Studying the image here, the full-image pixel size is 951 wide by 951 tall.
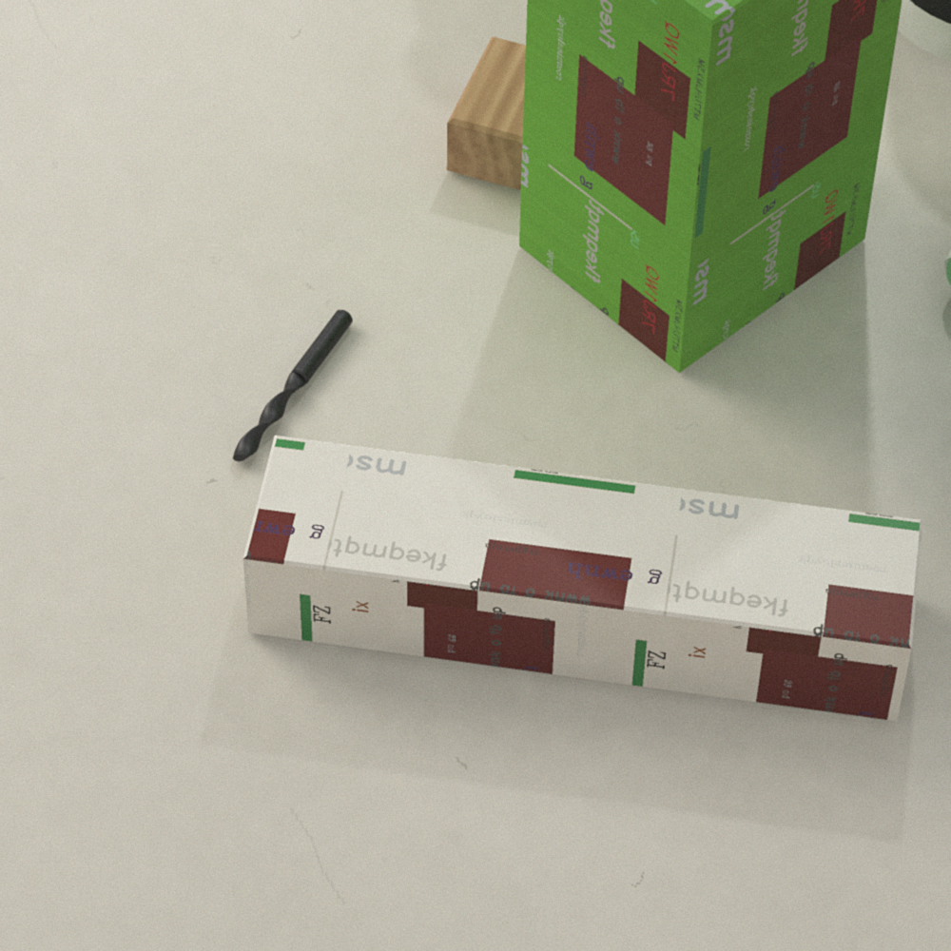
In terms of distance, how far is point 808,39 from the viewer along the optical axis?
2.787 feet

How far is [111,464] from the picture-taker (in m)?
0.891

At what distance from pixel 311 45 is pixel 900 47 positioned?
7.19 inches

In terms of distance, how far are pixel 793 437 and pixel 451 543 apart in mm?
120

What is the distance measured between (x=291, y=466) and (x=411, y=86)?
7.21 inches

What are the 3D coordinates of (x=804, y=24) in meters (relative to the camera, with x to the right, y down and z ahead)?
(0.086, -0.118, 0.843)

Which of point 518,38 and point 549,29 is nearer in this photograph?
point 549,29

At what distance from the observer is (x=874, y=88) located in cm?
89.3

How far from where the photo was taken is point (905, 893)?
80.8 cm

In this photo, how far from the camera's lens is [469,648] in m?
0.844

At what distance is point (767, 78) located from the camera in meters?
0.846

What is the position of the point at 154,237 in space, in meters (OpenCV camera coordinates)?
(-0.094, -0.070, 0.945)

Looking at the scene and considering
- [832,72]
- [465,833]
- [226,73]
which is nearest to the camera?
[465,833]

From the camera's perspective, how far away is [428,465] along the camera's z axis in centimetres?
84.9

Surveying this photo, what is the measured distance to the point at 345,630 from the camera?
84.7cm

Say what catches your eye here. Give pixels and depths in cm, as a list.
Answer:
- box (584, 577): 82.6 cm

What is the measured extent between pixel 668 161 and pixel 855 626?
13.6cm

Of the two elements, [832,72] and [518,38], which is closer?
[832,72]
